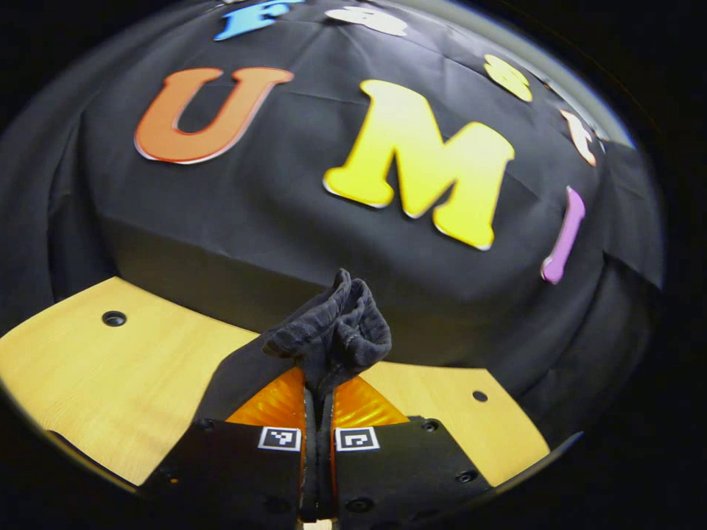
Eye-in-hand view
Does the surface at (203, 187) appear deeper in the image than the surface at (428, 273)? Yes or no?
Answer: No
How far apart are the surface at (197, 230) and the surface at (203, 187) in real space, point to point in mm? Roughly is fine. Number only.
Answer: 87
Estimate how far the surface at (484, 367) lies from the surface at (428, 273) in the physical scene. (Unit: mm) Roughly is fine. Number only.
Answer: 456
Is the surface at (484, 367) further away from the camera than the surface at (197, 230)? Yes or no?
Answer: Yes
What's the range from the camera to the surface at (238, 429) in mm? Roughly is fine. Number only.
Answer: 55
Is the gap between the camera and the surface at (255, 158) smaller than 200 mm? Yes or no?
Answer: No
